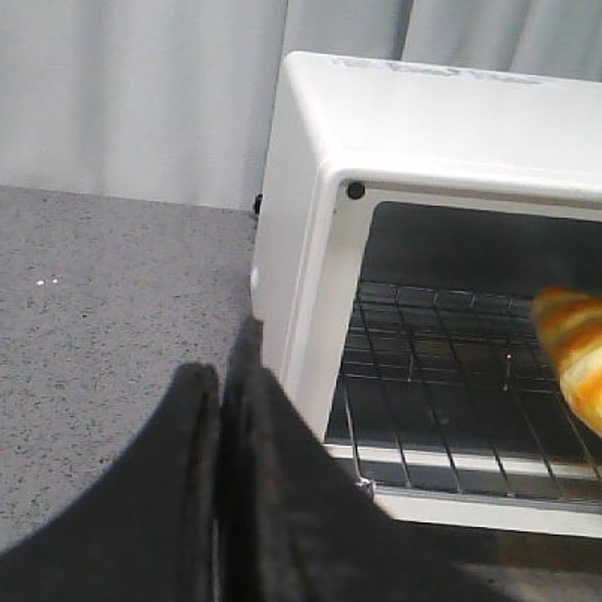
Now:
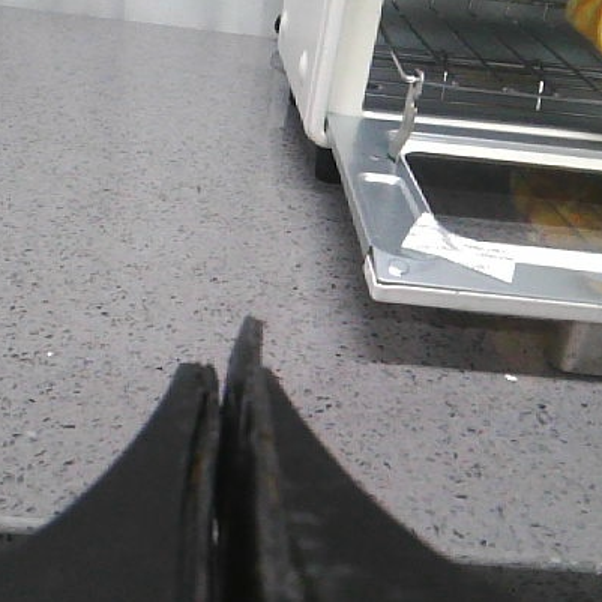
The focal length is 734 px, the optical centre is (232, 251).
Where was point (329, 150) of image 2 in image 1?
hidden
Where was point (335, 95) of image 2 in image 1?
hidden
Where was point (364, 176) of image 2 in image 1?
hidden
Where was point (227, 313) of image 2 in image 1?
out of view
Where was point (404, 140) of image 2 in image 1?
hidden
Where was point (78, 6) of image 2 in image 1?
[58, 184]
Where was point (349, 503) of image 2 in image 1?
on the gripper
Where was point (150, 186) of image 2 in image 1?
hidden
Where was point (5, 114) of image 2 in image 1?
out of view
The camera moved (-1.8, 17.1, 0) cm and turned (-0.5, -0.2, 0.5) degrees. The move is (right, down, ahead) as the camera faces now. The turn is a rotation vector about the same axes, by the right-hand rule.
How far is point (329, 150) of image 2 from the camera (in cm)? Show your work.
Same point in image 1: hidden, so can't triangulate
Estimated depth ≈ 39.0 cm
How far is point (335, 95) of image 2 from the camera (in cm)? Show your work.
Same point in image 1: hidden, so can't triangulate
Estimated depth ≈ 37.4 cm
